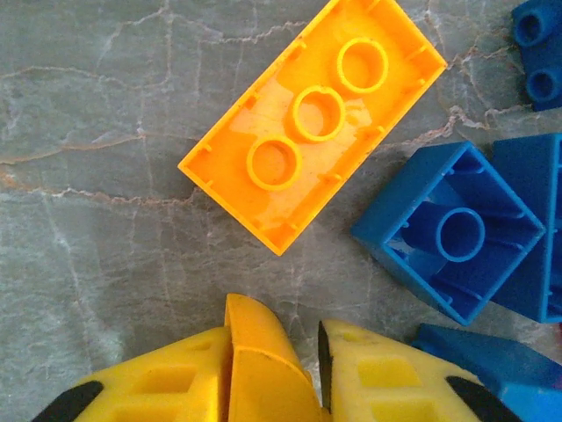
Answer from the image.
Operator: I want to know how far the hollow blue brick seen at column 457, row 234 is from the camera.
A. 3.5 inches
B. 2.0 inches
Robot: A.
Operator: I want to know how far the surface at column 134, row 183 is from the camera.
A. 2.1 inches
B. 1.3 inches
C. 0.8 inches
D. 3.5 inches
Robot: D.
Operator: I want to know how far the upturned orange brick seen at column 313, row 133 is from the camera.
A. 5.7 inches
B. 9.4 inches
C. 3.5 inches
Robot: C.
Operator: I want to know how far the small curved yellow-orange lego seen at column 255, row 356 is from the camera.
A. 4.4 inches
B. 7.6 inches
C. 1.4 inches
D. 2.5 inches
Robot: D.
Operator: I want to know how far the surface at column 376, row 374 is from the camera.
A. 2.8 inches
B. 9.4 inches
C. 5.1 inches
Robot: A.
